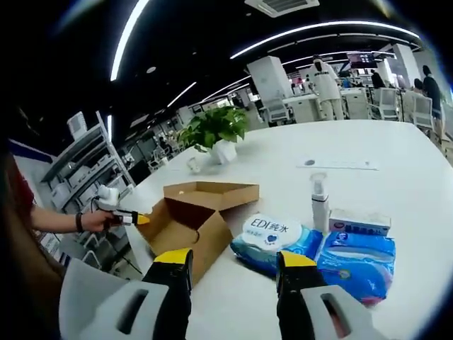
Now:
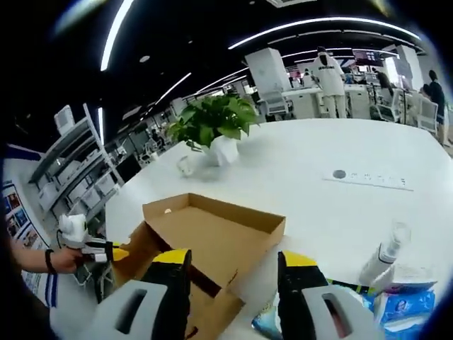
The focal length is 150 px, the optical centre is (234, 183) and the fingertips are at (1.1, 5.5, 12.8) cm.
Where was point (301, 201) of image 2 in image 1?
[276, 181]
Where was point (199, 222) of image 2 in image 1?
[204, 195]
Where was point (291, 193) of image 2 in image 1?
[271, 177]
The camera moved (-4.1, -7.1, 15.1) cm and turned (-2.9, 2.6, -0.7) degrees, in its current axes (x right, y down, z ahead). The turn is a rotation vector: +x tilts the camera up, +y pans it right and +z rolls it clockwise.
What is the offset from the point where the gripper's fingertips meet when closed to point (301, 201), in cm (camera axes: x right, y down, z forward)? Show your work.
In image 1: (276, 181)
Lens distortion: too large to triangulate
Depth ≈ 32.3 cm
Right of the camera ≈ 15.5 cm
Down from the camera ≈ 4.3 cm
Offset = (right, down, depth) - fingertips = (15.5, 4.3, 32.3) - (1.1, 5.5, 12.8) = (14.4, -1.2, 19.5) cm
Would the fingertips close on that exact spot? no
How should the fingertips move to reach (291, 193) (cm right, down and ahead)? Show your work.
In image 1: (271, 177)
Lens distortion: too large to triangulate
Depth ≈ 35.6 cm
Right of the camera ≈ 14.4 cm
Down from the camera ≈ 2.7 cm
Offset = (right, down, depth) - fingertips = (14.4, 2.7, 35.6) - (1.1, 5.5, 12.8) = (13.3, -2.8, 22.8) cm
Would the fingertips close on that exact spot? no
